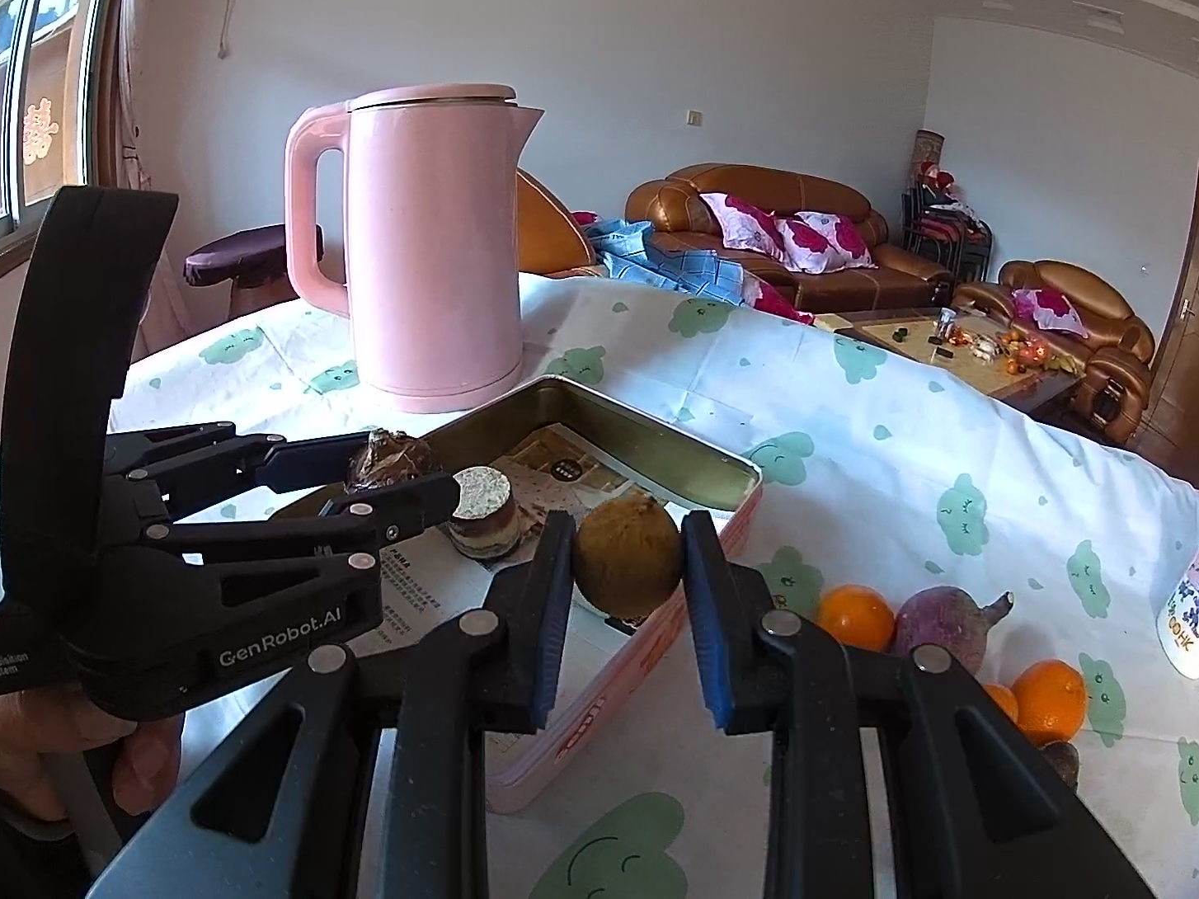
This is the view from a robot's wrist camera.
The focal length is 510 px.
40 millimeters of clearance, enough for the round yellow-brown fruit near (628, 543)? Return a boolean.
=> True
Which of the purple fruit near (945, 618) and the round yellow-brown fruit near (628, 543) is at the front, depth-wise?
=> round yellow-brown fruit
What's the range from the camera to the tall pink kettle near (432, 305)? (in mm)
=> 322
